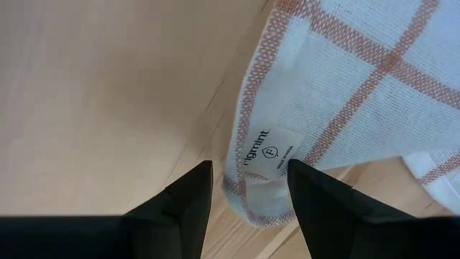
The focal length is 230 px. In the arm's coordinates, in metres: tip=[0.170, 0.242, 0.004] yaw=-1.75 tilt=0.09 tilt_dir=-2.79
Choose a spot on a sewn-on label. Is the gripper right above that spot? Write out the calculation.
Sewn-on label: at (274, 142)
Spot straight below the gripper: (251, 164)
Offset right in the picture ≈ 0.010 m
Offset up in the picture ≈ 0.012 m
Picture right, in the arm's axes = (cos(yaw), sin(yaw)) = (cos(-1.75), sin(-1.75)) = (-0.178, -0.984)
Picture up, in the arm's axes = (-sin(yaw), cos(yaw)) = (0.984, -0.178)
Move = offset right × picture right + offset up × picture up = 0.010 × (-0.178, -0.984) + 0.012 × (0.984, -0.178) = (0.010, -0.012) m
Goal = tip + move = (0.170, 0.242) + (0.010, -0.012) = (0.180, 0.230) m
Distance to move = √(0.010² + (-0.012)²) = 0.016 m
Lined up (within 0.02 m)? 0.016 < 0.02, so yes
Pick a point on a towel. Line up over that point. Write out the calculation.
Towel: at (348, 98)
Spot straight below the gripper: (251, 164)
Offset right in the picture ≈ 0.044 m
Offset up in the picture ≈ 0.032 m
Picture right, in the arm's axes = (cos(yaw), sin(yaw)) = (cos(-1.75), sin(-1.75)) = (-0.178, -0.984)
Picture up, in the arm's axes = (-sin(yaw), cos(yaw)) = (0.984, -0.178)
Move = offset right × picture right + offset up × picture up = 0.044 × (-0.178, -0.984) + 0.032 × (0.984, -0.178) = (0.024, -0.049) m
Goal = tip + move = (0.170, 0.242) + (0.024, -0.049) = (0.194, 0.193) m
Distance to move = √(0.024² + (-0.049)²) = 0.055 m
Lined up to begin with (within 0.02 m)? 0.055 ≥ 0.02, so no
